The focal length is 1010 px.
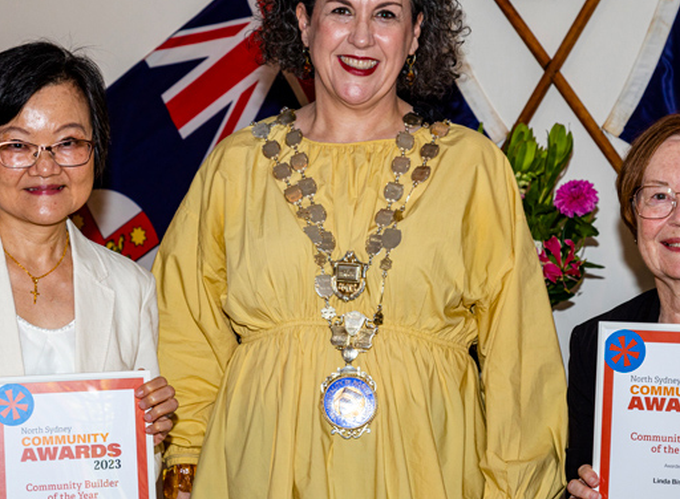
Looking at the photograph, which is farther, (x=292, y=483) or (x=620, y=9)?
(x=620, y=9)

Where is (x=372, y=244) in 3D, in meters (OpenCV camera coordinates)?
(0.06, -0.01, 1.75)

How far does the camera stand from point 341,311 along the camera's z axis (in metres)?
1.75

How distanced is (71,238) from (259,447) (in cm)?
54

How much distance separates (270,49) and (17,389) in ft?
2.78

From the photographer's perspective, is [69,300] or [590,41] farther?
[590,41]

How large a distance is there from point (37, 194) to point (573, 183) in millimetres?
1365

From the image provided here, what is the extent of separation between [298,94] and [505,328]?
1521 mm

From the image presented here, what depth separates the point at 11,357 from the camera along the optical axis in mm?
1678

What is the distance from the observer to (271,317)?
1783 mm

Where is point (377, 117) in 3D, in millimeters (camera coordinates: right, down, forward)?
(70, -242, 1872)

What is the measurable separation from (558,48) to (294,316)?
4.77 feet

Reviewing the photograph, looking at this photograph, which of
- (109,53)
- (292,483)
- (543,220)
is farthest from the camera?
(109,53)

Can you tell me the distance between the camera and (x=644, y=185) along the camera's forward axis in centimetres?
184

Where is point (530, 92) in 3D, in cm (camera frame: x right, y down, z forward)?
(55, -45, 294)

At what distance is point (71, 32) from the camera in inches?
138

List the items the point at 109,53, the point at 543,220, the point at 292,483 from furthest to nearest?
the point at 109,53, the point at 543,220, the point at 292,483

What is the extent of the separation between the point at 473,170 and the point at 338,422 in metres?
0.51

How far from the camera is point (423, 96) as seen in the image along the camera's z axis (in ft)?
6.80

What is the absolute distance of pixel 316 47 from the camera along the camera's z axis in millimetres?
1860

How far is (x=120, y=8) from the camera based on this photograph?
11.3 ft

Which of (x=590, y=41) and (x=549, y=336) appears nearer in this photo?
(x=549, y=336)

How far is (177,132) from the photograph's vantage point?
3.26m
